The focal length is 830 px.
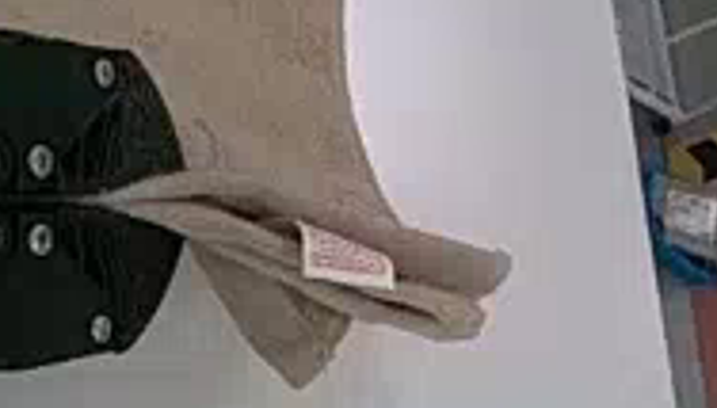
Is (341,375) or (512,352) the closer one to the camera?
(341,375)

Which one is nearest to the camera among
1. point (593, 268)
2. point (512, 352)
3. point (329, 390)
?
point (329, 390)

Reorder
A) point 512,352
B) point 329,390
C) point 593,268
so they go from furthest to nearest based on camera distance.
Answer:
point 593,268 > point 512,352 > point 329,390

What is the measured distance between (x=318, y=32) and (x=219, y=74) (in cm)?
5.3

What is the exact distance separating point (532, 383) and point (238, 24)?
0.206 meters

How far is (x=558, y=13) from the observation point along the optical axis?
0.500m

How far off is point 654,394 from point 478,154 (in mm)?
168

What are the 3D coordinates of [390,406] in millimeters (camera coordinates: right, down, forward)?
(14, 79, 325)

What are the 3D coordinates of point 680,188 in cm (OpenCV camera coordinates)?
(83.8, -3.9, 206.7)

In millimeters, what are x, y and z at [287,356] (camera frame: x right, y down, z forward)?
(-22, 51, 281)

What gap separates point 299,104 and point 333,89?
2.0 centimetres

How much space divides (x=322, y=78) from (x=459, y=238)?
98 millimetres

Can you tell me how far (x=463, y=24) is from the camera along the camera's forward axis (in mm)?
436

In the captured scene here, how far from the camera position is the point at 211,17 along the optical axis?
1.049 ft

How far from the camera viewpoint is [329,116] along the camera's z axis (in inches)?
13.49

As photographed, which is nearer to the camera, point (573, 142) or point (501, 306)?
point (501, 306)

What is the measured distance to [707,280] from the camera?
2091 mm

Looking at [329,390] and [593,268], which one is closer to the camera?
[329,390]

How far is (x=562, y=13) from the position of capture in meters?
0.502

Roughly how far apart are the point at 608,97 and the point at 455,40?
134mm

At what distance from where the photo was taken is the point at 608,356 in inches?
16.68

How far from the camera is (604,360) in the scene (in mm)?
421

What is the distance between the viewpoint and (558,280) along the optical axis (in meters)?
0.417
